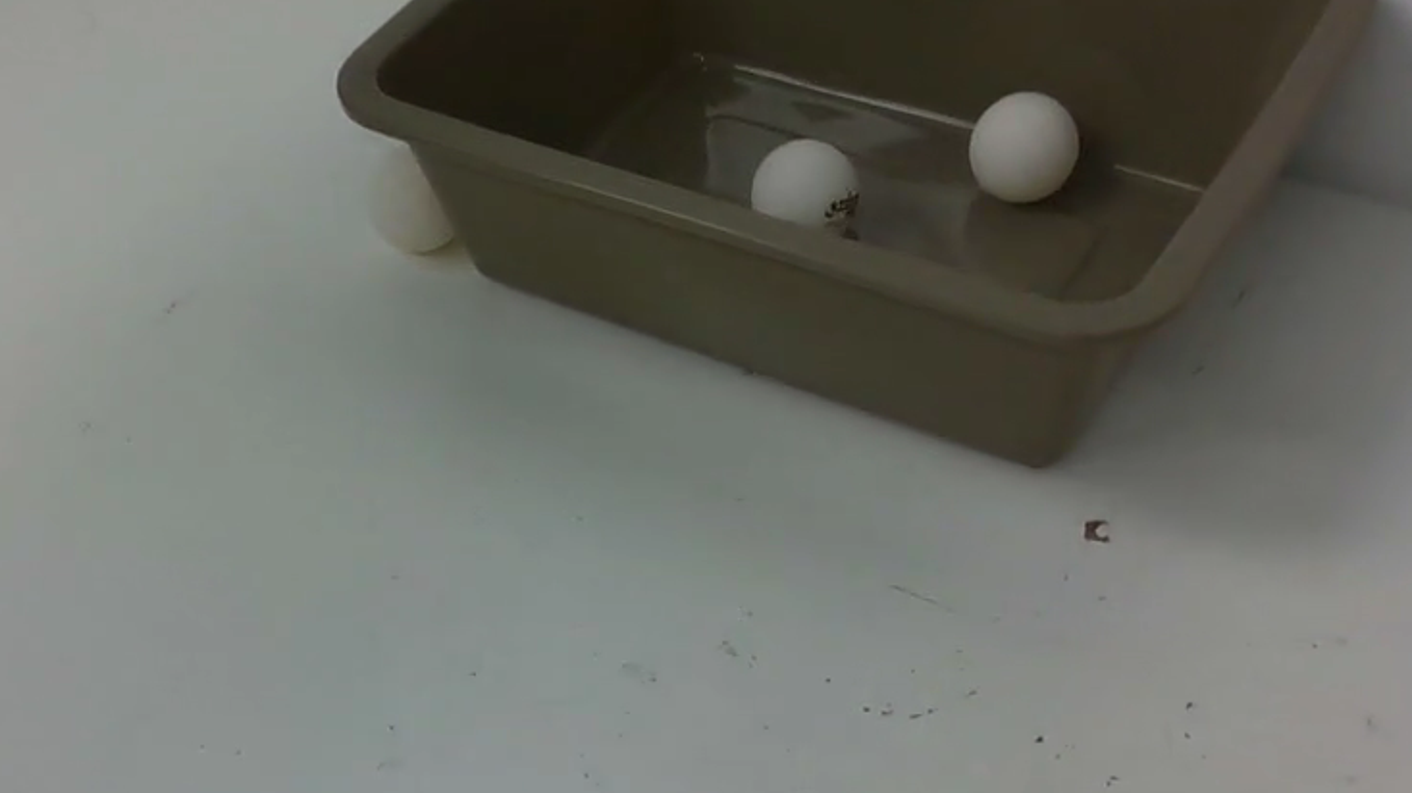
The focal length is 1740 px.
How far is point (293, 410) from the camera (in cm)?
64.1
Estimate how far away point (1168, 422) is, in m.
0.598
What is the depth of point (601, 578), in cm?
57.5
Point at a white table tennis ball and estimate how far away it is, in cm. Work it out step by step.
Location: (1025, 139)
Endpoints: (969, 148), (1079, 148)
Apparent size = 1079 - 969 = 110 px
True size ≈ 4.0 cm
Depth = focal length × true size / apparent size = 1740 × 4.0 / 110 = 63.3 cm
